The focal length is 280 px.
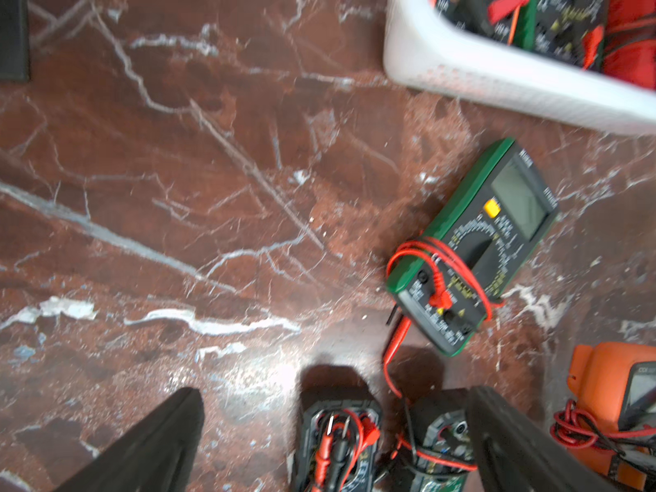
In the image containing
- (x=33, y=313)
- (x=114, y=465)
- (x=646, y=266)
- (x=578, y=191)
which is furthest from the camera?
(x=646, y=266)

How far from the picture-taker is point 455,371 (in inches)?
10.50

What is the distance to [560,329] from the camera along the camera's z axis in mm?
292

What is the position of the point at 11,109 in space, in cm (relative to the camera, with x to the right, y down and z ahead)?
(-20.0, -8.1, 17.8)

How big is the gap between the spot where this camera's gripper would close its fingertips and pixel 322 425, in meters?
0.129

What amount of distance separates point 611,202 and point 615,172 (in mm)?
30

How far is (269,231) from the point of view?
218 mm

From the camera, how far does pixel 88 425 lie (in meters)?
0.200

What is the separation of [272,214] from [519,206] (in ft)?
0.687

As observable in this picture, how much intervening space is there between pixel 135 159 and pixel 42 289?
4.00 inches

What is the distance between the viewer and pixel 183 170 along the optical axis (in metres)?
0.201

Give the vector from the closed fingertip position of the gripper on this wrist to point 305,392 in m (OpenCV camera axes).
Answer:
(-0.021, 0.063, 0.132)

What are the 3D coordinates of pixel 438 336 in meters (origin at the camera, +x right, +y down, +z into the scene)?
(0.085, 0.066, 0.212)

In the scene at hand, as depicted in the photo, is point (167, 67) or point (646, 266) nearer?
point (167, 67)

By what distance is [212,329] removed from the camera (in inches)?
8.41

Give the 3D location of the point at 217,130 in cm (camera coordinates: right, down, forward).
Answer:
(-8.1, -8.0, 20.4)

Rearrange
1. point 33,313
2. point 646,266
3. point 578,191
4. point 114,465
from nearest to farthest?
point 114,465 → point 33,313 → point 578,191 → point 646,266

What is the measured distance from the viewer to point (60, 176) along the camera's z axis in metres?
0.186

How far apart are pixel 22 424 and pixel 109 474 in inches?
8.56

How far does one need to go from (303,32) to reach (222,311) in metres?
0.210

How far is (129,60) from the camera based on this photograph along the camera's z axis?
189mm

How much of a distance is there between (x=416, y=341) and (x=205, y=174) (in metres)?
0.222

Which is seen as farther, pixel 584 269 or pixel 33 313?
pixel 584 269

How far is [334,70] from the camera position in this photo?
219 mm

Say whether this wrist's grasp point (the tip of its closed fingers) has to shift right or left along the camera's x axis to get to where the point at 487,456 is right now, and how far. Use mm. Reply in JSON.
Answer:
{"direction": "right", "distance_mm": 47}

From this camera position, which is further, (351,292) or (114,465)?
(351,292)

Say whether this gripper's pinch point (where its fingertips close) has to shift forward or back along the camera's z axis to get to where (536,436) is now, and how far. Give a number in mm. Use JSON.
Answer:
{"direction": "back", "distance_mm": 27}
